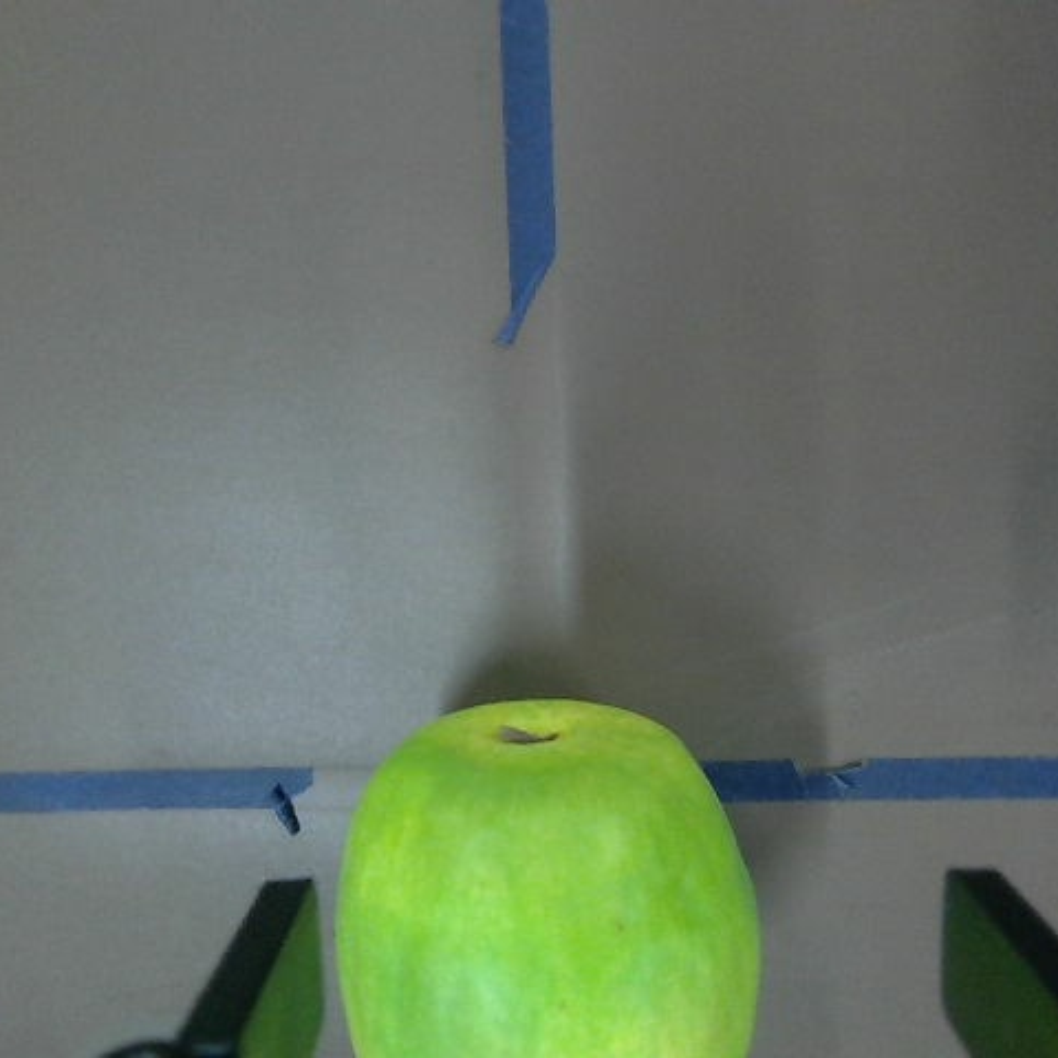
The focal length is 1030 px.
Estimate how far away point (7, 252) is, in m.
0.22
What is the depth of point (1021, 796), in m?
0.23
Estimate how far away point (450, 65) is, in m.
0.21
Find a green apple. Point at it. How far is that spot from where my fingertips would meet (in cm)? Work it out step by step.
Where the fingertips would meet: pixel (624, 898), depth ~ 16.0 cm
Green apple: pixel (547, 893), depth ~ 16.5 cm
Forward = object depth - fingertip depth = 16.5 - 16.0 = 0.5 cm
Right of the fingertips ~ -1.2 cm
Down from the fingertips ~ 0.1 cm
Straight-line distance = sqrt(forward**2 + right**2 + down**2) = sqrt(0.5**2 + (-1.2)**2 + 0.1**2) = 1.3 cm
